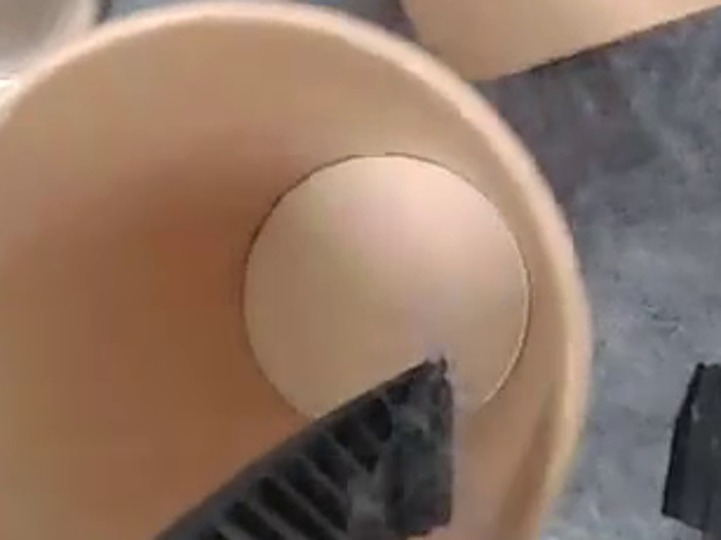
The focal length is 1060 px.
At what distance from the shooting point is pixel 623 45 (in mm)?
189

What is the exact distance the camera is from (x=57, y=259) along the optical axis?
15.7 centimetres

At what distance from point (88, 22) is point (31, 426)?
8.3 cm

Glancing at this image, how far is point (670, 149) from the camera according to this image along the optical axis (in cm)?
18.9

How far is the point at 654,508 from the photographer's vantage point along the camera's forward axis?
194 millimetres

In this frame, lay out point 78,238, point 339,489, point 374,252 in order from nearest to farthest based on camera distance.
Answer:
1. point 339,489
2. point 78,238
3. point 374,252

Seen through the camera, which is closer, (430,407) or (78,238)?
(430,407)

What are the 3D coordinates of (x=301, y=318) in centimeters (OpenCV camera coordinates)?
(-1.1, 0.9, 20.5)

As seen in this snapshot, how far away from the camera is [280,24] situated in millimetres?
125

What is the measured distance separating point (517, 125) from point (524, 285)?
0.098ft

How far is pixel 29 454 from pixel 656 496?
0.108 meters

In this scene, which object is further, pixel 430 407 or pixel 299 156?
pixel 299 156

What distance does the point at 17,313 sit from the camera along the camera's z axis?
0.501 feet

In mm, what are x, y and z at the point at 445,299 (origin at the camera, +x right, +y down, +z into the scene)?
(16, 6, 200)

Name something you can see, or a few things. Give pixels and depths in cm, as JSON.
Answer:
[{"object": "upright paper cup", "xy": [102, 374], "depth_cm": 16.8}]

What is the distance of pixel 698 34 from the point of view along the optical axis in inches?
7.33

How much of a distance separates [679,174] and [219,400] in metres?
0.091

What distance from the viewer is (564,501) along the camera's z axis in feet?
0.646
